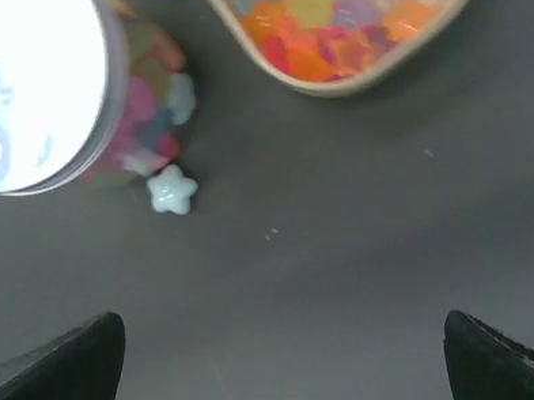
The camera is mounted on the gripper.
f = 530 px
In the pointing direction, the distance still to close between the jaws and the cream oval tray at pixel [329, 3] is 15.6 centimetres.
